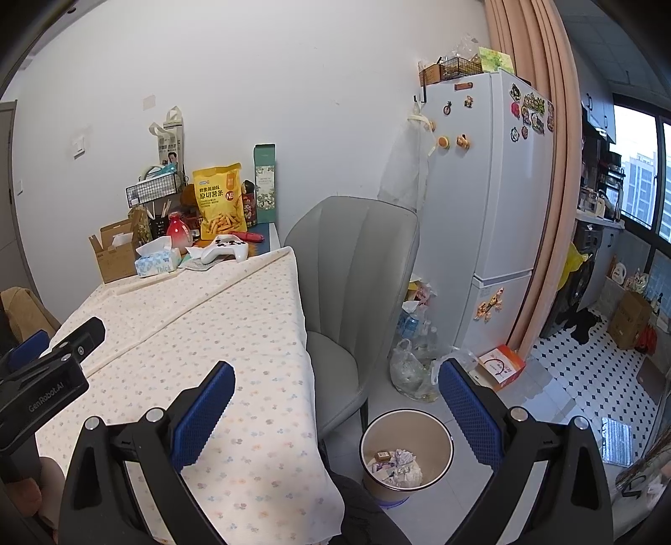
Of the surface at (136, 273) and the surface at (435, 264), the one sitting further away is the surface at (435, 264).
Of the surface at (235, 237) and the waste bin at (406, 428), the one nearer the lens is the waste bin at (406, 428).
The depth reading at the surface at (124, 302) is 52 centimetres.
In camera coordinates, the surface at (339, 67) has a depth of 88 centimetres.
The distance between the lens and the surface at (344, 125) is 104 centimetres.
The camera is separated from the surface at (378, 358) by 64 centimetres.
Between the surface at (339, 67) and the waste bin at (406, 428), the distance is 149 centimetres.
